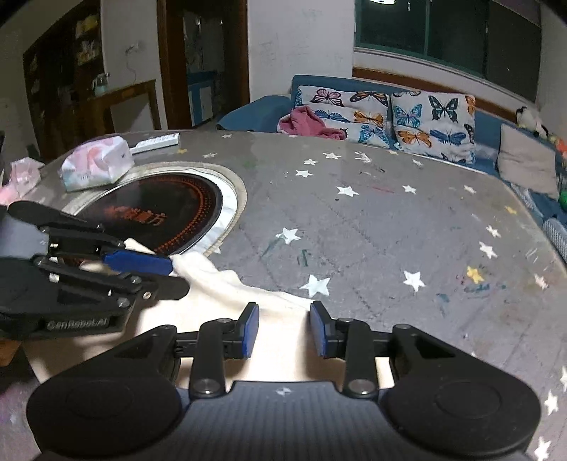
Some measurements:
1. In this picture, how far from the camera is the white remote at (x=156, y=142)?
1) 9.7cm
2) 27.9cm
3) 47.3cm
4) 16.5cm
3) 47.3cm
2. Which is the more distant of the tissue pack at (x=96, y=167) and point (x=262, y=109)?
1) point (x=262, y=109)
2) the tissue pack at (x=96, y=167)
1) point (x=262, y=109)
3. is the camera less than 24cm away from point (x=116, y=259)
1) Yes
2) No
1) Yes
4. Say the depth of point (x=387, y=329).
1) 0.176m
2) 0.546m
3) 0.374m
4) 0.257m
1) 0.176m
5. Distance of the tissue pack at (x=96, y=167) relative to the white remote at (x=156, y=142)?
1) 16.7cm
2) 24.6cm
1) 16.7cm
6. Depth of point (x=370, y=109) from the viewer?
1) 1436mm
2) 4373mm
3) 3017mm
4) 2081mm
1) 1436mm
